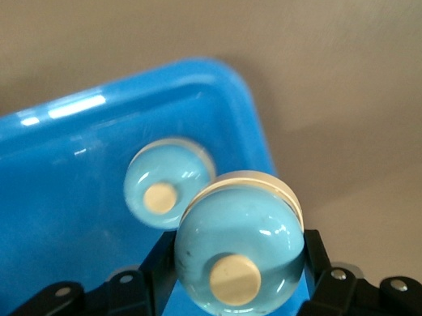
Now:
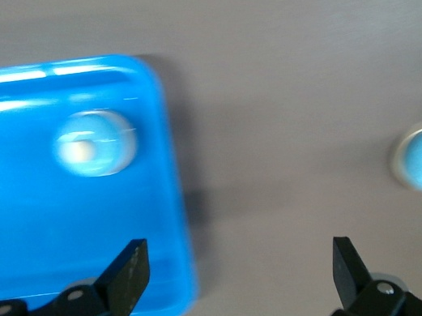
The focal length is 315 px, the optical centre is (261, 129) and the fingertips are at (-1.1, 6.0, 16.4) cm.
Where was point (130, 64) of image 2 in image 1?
[209, 67]
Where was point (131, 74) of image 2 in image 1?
[210, 81]
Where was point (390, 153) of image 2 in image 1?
out of view
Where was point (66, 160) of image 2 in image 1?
[146, 211]
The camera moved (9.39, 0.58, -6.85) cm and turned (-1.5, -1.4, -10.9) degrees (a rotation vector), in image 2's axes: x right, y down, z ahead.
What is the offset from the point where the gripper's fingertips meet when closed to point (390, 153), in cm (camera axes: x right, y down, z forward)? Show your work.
Match in image 1: out of view, so can't triangulate
Depth ≈ 31.0 cm
Right of the camera ≈ 12.9 cm
Down from the camera ≈ 2.4 cm
Offset = (right, down, depth) − fingertips = (12.9, 2.4, 31.0) − (-1.1, 6.0, 16.4) = (14.0, -3.6, 14.6) cm
Would closing now pinch that exact spot? no
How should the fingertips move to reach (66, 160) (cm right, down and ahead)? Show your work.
Match in image 1: (146, 211)
Lens distortion: small
Without the rotation = (146, 211) rotated by (1.5, 1.4, 10.9) degrees = (143, 180)
Shift in x = 143 − 66 = 77 px
Pixels from centre = 143 − 261 = -118 px
Depth = (focal length × move right − pixels from centre × move ahead) / shift = (315 × 9.39 − (-118) × (-6.85)) / 77 = (2957.85 − 808.3) / 77 = 2149.55 / 77 = 27.9 cm
Right of the camera = (x − centre x) × depth / focal length = (66 − 261) × 27.9 / 315 = -17.3 cm
Down from the camera = (y − centre y) × depth / focal length = (160 − 129) × 27.9 / 315 = 2.7 cm
Offset = (right, down, depth) − fingertips = (-17.3, 2.7, 27.9) − (-1.1, 6.0, 16.4) = (-16.2, -3.3, 11.5) cm
Would closing now pinch that exact spot? no
